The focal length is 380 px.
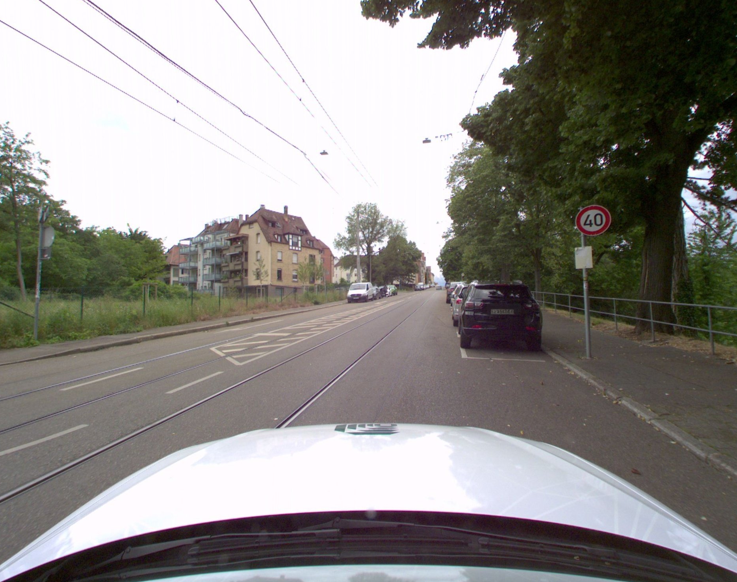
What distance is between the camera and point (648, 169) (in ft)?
31.2

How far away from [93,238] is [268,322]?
55.0 meters

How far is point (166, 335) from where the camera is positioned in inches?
500

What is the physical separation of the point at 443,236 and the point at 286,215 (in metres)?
44.2

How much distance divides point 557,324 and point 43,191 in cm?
4291

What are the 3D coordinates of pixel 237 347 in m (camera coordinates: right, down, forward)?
(-3.35, 1.40, 9.70)

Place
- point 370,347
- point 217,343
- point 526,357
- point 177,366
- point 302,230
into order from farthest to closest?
point 302,230 > point 217,343 > point 370,347 > point 526,357 > point 177,366

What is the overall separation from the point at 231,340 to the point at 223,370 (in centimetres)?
423

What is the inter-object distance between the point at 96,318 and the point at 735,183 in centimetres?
2014

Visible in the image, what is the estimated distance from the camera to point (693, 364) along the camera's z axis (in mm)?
6434

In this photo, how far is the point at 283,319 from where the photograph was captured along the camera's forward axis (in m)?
17.9

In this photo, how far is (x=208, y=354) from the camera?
342 inches

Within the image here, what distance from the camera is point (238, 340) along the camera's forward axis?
10.9m

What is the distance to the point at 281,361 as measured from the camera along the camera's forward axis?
306 inches

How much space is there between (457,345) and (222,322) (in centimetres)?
1124

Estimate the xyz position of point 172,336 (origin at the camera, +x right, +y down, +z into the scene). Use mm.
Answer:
(-6691, 1510, 12922)

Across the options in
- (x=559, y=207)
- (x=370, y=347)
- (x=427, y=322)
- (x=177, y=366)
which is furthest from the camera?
(x=427, y=322)

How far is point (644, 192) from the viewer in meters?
9.92

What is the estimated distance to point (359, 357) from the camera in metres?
7.98

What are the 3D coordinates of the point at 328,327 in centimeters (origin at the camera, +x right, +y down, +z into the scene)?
(-144, 129, 1371)

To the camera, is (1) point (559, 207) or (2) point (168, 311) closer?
(1) point (559, 207)

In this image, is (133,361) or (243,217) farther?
(243,217)

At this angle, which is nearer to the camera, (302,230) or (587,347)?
(587,347)
